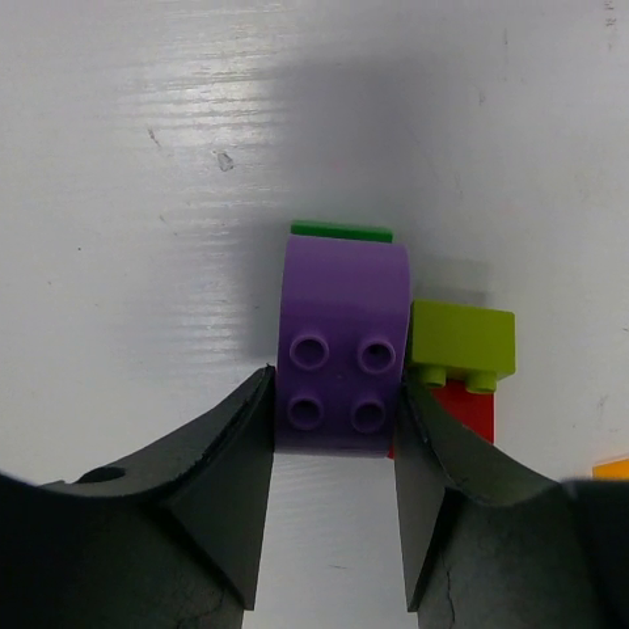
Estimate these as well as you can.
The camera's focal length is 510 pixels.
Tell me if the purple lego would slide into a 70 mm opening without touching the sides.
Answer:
yes
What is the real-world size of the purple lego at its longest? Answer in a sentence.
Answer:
The length of the purple lego is about 57 mm.
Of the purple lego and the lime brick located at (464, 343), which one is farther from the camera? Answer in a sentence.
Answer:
Between the lime brick located at (464, 343) and the purple lego, the greater distance from the camera belongs to the lime brick.
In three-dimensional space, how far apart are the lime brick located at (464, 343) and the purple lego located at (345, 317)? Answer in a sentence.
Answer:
The purple lego located at (345, 317) lies at a distance from the lime brick located at (464, 343) of about 45 mm.
